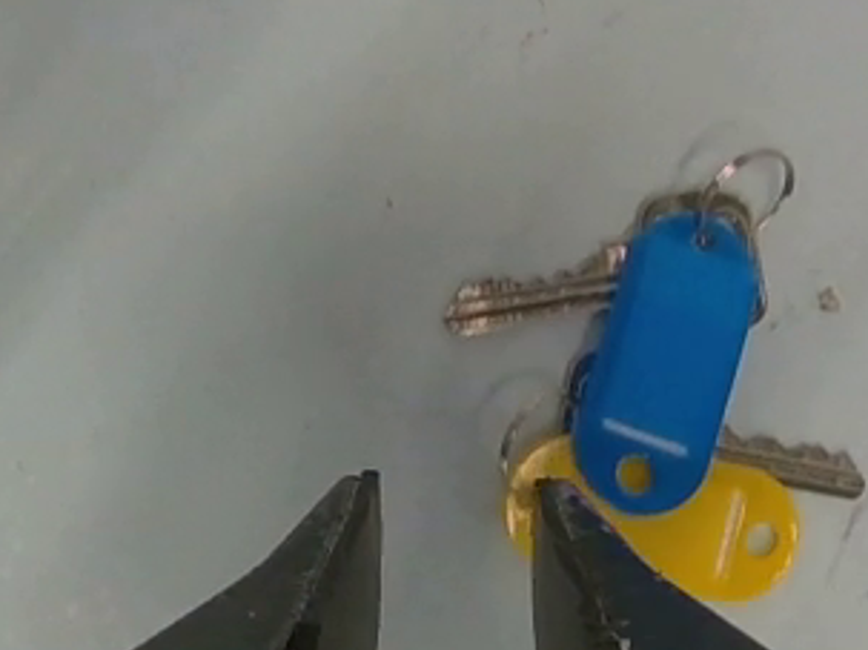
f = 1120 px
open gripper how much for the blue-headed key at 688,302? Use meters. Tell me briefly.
That'd be about 0.023 m.
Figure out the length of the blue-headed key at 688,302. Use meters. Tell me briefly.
Looks like 0.049 m.
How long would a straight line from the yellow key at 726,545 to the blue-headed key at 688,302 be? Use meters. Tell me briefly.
approx 0.039 m
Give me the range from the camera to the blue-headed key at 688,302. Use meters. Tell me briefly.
Roughly 0.175 m.
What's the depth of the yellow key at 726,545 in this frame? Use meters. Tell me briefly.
Around 0.177 m.
